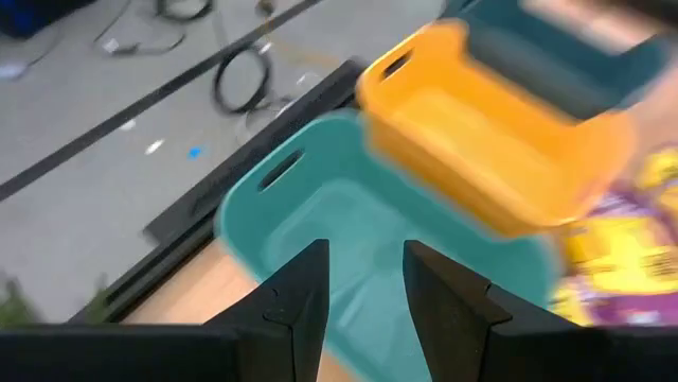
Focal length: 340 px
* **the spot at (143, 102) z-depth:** 58.7 in.
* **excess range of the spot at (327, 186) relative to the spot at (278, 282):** 9.8 in.
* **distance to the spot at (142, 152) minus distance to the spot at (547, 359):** 51.7 in.
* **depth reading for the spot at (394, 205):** 12.2 in.
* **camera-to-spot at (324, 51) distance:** 66.3 in.
